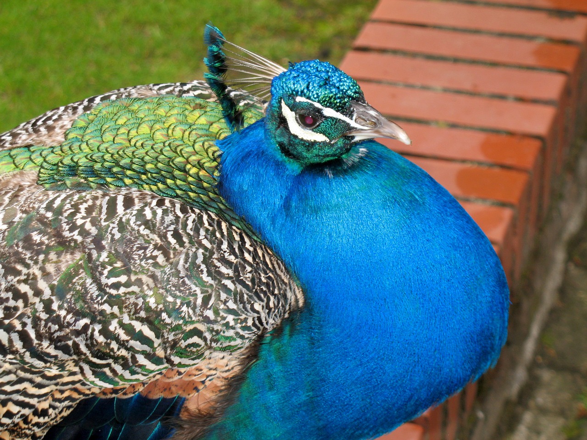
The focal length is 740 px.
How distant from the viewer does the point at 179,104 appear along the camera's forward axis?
2139 millimetres

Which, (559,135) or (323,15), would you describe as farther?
(323,15)

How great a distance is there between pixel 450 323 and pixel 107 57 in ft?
9.08

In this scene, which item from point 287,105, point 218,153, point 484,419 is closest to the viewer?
point 287,105

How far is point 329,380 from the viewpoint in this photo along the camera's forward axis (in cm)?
170

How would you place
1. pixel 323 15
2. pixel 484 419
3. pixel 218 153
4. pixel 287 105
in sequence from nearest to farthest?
pixel 287 105 < pixel 218 153 < pixel 484 419 < pixel 323 15

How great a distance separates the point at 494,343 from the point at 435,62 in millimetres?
1490

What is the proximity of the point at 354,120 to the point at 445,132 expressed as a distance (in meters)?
1.18

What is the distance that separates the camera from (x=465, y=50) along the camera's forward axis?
2.97 metres

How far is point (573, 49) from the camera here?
292cm

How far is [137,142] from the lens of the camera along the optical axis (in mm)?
1966

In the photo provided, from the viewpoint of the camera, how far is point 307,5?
13.6 feet

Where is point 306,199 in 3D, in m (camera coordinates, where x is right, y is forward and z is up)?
(0.03, 1.66, 0.05)

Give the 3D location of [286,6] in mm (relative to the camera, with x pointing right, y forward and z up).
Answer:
(-37, 4145, 1194)

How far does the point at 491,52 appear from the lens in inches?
116

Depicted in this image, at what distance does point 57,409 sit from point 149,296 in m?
0.36

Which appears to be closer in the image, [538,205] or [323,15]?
[538,205]

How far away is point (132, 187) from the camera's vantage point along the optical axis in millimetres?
1820

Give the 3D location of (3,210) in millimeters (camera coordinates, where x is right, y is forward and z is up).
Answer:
(-687, 1761, 22)

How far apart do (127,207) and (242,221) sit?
0.27 meters

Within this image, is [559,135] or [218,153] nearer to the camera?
[218,153]

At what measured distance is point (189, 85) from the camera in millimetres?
2264

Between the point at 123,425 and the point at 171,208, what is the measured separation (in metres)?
0.52
